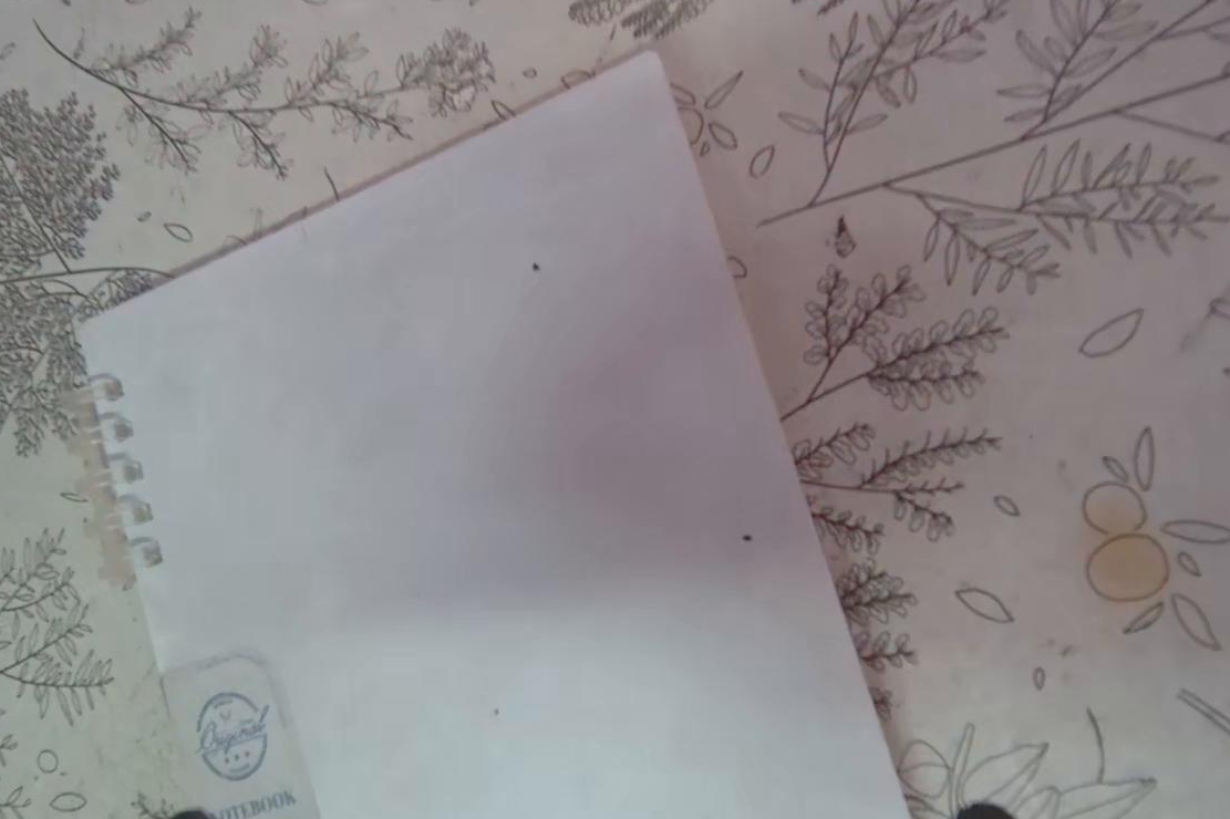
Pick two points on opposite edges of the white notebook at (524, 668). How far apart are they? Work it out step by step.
Physical size ≈ 12.6 cm
Edges: (297, 743), (826, 569)
Size in pixels = √((826 - 297)² + (743 - 569)²) = 557 px
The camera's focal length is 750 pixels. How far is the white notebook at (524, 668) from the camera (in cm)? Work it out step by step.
Depth = focal length · physical size / size in pixels = 750 · 12.6 / 557 = 17.0 cm
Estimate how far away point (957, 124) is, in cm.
14.4
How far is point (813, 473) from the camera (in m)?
0.149
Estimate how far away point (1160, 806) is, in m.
0.133
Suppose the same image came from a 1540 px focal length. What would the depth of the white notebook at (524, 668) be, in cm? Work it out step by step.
Depth = focal length · physical size / size in pixels = 1540 · 12.6 / 557 = 34.8 cm
